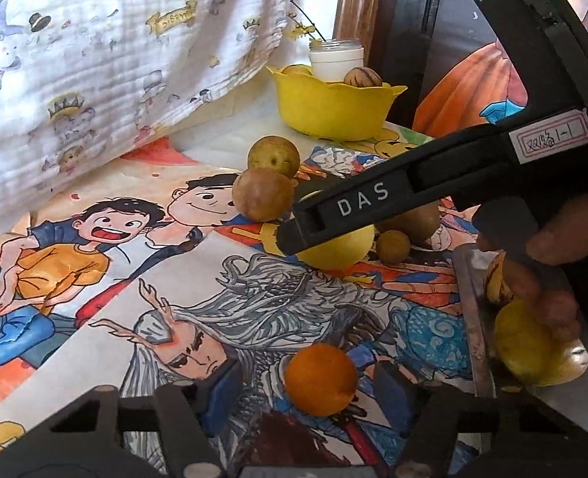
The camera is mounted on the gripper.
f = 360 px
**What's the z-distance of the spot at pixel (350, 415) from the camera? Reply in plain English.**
The spot at pixel (350, 415) appears at a camera distance of 5.9 in.

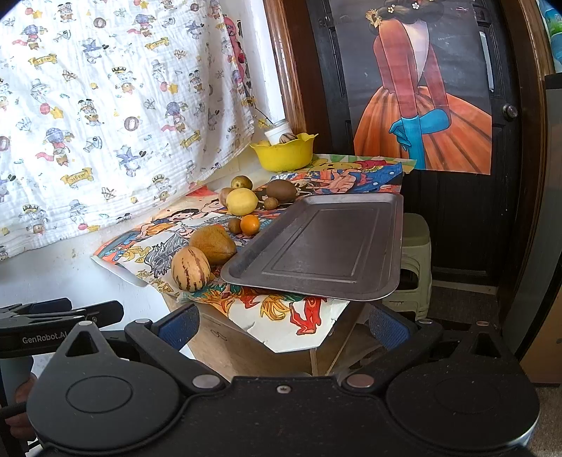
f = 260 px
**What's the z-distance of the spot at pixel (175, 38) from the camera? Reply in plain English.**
The spot at pixel (175, 38) appears at a camera distance of 19.1 in.

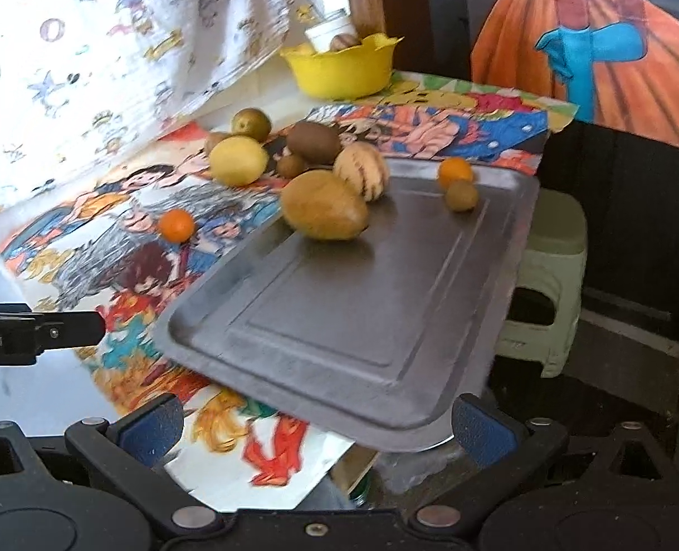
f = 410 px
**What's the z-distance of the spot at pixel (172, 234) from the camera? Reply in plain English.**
The spot at pixel (172, 234) appears at a camera distance of 13.6 in.

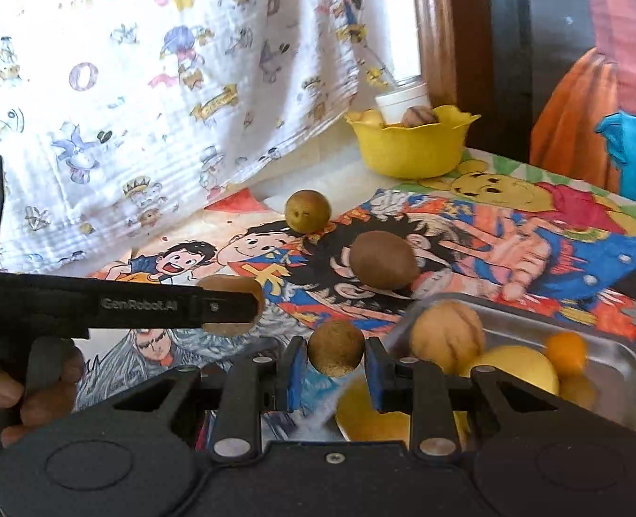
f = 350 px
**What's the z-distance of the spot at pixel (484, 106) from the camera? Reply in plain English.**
The spot at pixel (484, 106) appears at a camera distance of 26.6 in.

